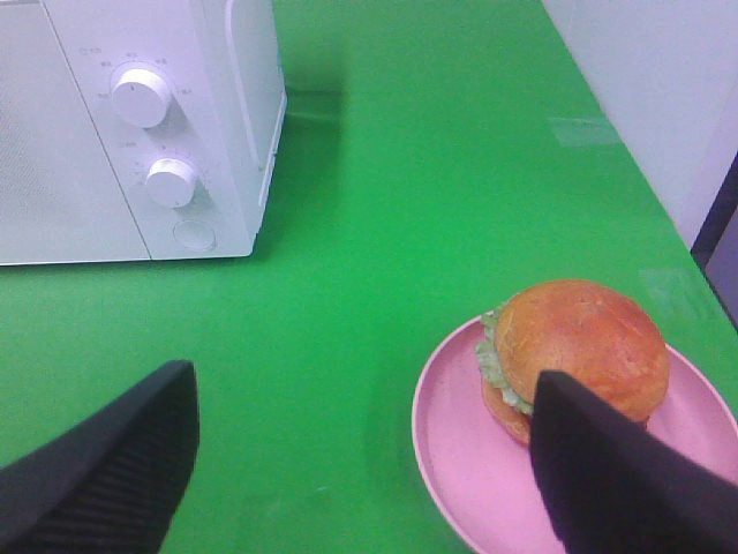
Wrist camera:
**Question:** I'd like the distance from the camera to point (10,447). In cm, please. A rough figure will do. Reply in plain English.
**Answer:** The distance from the camera to point (10,447) is 41 centimetres.

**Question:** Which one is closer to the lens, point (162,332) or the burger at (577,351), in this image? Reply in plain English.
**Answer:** Between the burger at (577,351) and point (162,332), the nearer to the camera turns out to be the burger at (577,351).

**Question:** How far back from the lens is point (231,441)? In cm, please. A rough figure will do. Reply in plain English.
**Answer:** Point (231,441) is at a depth of 40 centimetres.

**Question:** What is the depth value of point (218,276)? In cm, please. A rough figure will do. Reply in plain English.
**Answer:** From the lens, point (218,276) is about 52 centimetres away.

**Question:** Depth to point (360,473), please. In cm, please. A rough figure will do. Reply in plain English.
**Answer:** In camera coordinates, point (360,473) has a depth of 38 centimetres.

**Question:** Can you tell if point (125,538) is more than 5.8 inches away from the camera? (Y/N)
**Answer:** N

